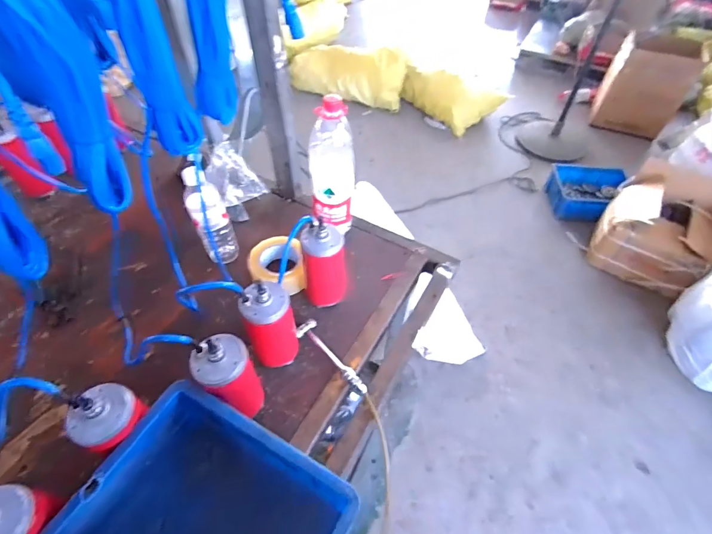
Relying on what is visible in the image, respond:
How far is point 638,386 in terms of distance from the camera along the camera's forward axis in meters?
1.542

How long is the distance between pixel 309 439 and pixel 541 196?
191.4cm

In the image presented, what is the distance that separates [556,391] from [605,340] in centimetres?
31.4

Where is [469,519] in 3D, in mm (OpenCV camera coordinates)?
(366, 815, 1275)

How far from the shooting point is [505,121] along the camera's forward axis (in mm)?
2521

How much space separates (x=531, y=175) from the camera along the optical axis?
7.345ft

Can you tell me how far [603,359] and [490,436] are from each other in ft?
1.904

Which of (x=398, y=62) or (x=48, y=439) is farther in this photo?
(x=398, y=62)

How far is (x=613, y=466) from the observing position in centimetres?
138.9

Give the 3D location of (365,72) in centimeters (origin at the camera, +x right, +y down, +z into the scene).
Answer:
(5.6, -118.5, 240.6)

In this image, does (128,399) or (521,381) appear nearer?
(128,399)

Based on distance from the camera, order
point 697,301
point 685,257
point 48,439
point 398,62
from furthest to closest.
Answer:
point 398,62 > point 685,257 > point 697,301 > point 48,439

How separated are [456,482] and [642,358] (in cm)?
91.8

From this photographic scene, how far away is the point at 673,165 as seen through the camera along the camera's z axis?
1791 mm

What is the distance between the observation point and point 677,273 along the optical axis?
1.790 m

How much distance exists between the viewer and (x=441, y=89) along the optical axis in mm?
2306

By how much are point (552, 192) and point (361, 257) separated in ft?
5.130

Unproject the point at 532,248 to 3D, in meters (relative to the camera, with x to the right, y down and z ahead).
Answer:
(0.880, -0.091, 1.969)

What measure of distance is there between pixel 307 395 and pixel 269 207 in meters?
0.465

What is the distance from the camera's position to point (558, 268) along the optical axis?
1836mm

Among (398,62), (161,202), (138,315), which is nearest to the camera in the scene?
(138,315)

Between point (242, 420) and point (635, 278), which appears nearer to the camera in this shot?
point (242, 420)

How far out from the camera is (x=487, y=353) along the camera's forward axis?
5.205 feet
